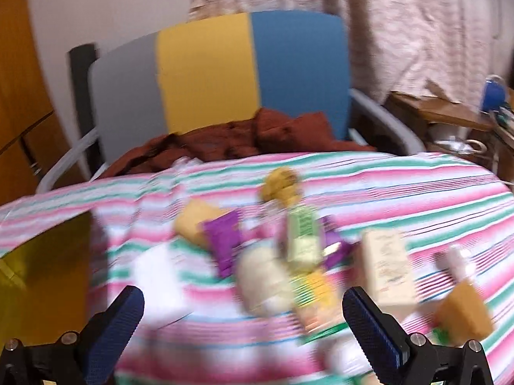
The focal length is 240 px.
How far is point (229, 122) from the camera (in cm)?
85.8
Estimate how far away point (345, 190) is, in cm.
35.9
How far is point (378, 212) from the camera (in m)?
0.318
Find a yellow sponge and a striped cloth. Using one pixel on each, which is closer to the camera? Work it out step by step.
Yellow sponge: pixel (197, 212), depth ≈ 28.6 cm
Striped cloth: pixel (219, 378), depth ≈ 18.2 cm
Depths: 18.2 < 28.6
Closer to the camera: striped cloth
